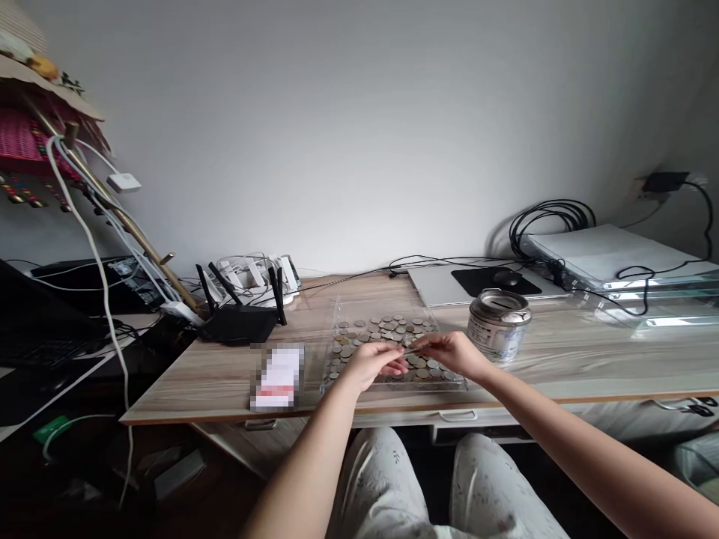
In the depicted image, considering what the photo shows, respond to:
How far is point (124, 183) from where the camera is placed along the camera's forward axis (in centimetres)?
56.6

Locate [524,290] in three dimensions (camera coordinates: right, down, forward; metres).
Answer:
(0.448, 0.075, 0.653)

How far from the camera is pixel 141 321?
2.699ft

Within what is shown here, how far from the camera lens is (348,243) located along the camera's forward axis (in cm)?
130.1

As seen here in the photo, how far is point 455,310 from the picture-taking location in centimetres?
56.1

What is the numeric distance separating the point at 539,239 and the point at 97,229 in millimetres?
1543

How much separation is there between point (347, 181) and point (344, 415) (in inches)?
55.13

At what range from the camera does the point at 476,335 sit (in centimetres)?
44.8

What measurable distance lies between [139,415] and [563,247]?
117.6 cm

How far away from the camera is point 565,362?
44.1 centimetres

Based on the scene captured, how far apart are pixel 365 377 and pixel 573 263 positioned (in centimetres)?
70.4

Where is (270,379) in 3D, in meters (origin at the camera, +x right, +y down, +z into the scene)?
(-0.174, 0.284, 0.456)

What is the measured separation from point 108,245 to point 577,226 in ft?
5.634

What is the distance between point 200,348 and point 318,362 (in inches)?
12.71

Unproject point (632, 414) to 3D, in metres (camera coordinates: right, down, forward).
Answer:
(0.587, 0.413, 0.531)

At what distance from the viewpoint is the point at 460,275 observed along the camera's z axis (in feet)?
2.457

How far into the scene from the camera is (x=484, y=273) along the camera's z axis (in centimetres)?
72.9

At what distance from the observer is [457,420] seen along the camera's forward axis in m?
0.473
